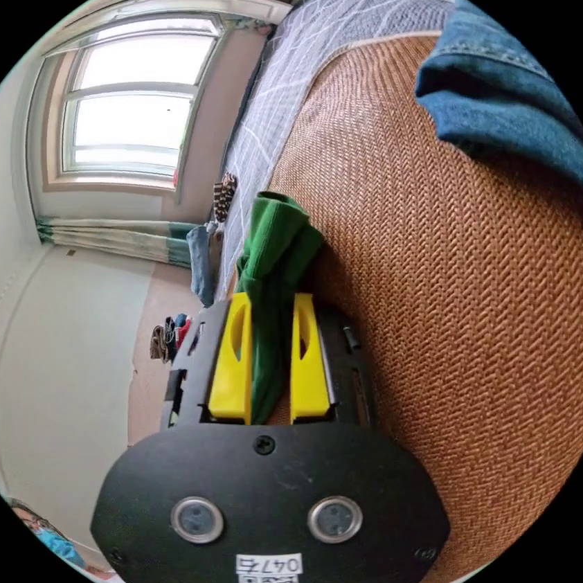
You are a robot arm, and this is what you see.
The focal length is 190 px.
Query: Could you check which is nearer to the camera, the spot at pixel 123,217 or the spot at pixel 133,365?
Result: The spot at pixel 133,365.
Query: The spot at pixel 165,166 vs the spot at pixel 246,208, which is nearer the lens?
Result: The spot at pixel 246,208.
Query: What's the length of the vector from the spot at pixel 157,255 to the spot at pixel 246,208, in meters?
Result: Around 2.03 m.
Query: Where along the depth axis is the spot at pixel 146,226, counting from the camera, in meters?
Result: Around 1.75 m.
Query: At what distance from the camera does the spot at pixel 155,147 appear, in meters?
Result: Around 1.61 m.
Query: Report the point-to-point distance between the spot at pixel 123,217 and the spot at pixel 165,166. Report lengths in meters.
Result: Around 0.83 m.
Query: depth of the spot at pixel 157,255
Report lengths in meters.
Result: Around 2.01 m.
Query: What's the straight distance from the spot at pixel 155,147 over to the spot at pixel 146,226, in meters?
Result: Around 1.03 m.
